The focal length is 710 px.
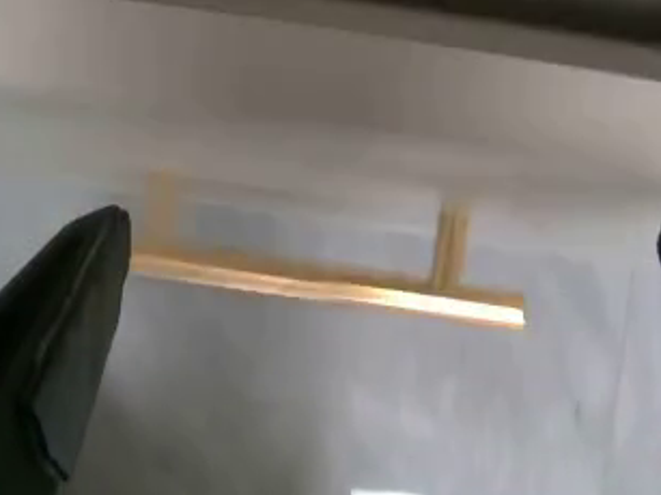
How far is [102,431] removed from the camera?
2.147 ft

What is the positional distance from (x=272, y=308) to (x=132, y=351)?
0.134m

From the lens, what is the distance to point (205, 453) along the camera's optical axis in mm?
655

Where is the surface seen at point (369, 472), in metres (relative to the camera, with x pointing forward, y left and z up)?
(0.654, -0.037, -0.209)

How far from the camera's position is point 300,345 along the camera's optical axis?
654 mm

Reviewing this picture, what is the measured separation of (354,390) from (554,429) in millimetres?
195

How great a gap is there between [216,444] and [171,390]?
0.065 m

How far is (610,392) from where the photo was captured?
0.665m

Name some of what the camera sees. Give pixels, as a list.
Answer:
- handle (332, 295)

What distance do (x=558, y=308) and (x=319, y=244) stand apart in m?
0.236

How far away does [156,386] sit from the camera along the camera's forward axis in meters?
0.651

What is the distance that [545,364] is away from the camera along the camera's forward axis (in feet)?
2.173

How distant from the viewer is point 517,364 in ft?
2.169

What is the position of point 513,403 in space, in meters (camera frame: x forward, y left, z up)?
(0.661, -0.173, -0.147)

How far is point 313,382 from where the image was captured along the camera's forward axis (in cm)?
65.4
